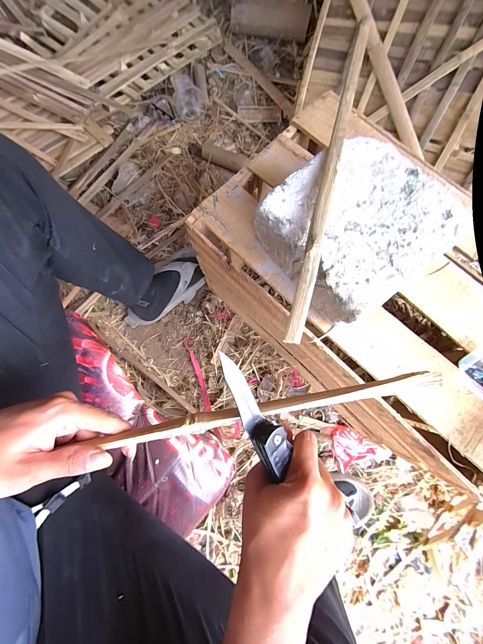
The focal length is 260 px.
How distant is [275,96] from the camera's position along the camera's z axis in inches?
33.87

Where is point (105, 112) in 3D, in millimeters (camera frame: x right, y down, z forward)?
(-406, -625, 769)

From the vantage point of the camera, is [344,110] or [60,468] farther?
[344,110]

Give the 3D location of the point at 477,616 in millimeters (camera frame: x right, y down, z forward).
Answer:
(532, 665, 581)

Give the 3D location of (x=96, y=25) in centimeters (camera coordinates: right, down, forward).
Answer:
(-46.6, -95.3, 82.7)

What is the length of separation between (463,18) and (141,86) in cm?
84.4

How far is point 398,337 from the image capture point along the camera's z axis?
1.221 feet

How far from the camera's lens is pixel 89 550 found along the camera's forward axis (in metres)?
0.278

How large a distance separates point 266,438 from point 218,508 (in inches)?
22.27

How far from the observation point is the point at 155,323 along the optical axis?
0.720 metres

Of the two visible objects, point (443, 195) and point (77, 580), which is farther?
point (443, 195)

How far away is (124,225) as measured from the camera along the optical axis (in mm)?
731

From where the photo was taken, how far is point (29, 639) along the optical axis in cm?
22.7

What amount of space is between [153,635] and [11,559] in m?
0.154

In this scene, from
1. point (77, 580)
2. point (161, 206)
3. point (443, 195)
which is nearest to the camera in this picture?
point (77, 580)

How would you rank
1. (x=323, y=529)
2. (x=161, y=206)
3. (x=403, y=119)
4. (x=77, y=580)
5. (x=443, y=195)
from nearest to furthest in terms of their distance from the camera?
(x=323, y=529) → (x=77, y=580) → (x=443, y=195) → (x=403, y=119) → (x=161, y=206)

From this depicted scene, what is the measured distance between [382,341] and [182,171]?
752 millimetres

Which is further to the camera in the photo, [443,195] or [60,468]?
[443,195]

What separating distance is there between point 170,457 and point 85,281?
1.114 ft

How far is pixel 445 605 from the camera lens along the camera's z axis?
0.593 m

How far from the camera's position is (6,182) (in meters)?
0.273

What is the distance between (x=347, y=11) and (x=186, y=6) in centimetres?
63.1

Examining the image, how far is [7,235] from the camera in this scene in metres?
0.280
